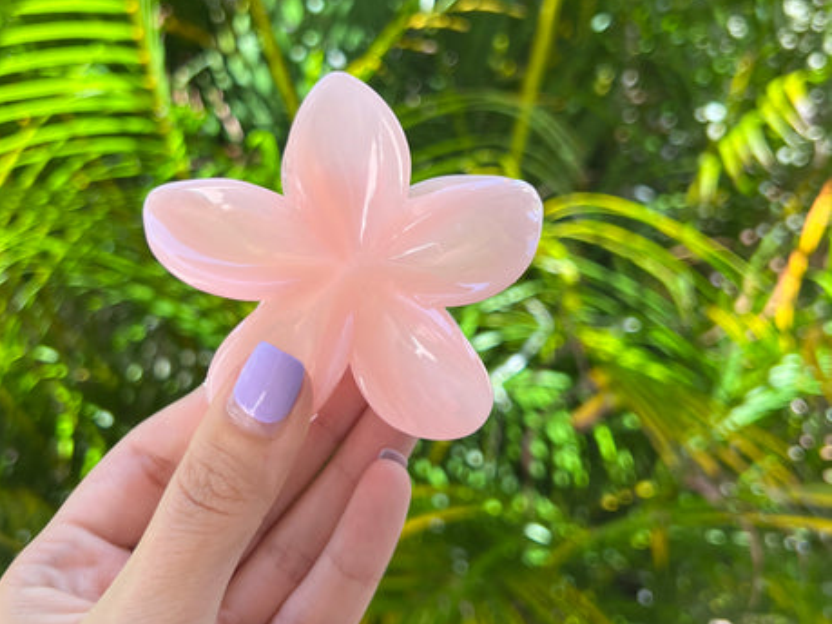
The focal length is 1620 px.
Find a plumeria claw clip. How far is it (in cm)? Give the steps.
Pixel: (356, 262)
Opposite edges: (160, 185), (486, 374)
Span in pixels = √((486 − 160)² + (374 − 185)²) = 377 px
Real span ≈ 7.4 cm
Depth = focal length × real span ÷ span in pixels = 1620 × 7.4 ÷ 377 = 31.8 cm
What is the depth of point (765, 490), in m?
0.429
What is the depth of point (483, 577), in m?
0.443
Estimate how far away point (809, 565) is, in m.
0.461
